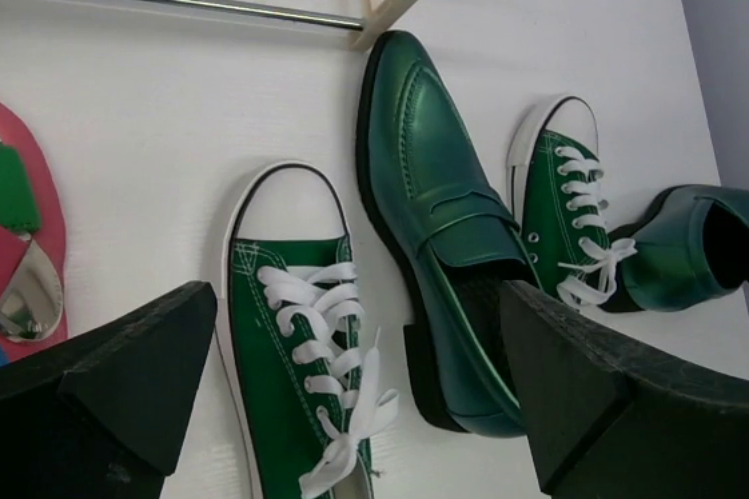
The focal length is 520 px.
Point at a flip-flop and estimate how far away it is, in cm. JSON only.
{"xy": [6, 234], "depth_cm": 22.9}
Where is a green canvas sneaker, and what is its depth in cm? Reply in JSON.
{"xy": [311, 406], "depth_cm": 28.9}
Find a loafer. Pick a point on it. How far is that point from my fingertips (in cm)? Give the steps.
Where the fingertips would meet: at (355, 291), depth ≈ 14.9 cm
Loafer: at (447, 230), depth ≈ 33.3 cm
Ahead = object depth - fingertip depth = 33.3 - 14.9 = 18.4 cm
Right of the fingertips ≈ 5.1 cm
Down from the fingertips ≈ -1.9 cm
Straight-line distance = sqrt(ahead^2 + right^2 + down^2) = sqrt(18.4^2 + 5.1^2 + (-1.9)^2) = 19.2 cm
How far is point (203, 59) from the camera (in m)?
0.35
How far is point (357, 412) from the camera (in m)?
0.27
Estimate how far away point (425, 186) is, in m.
0.35
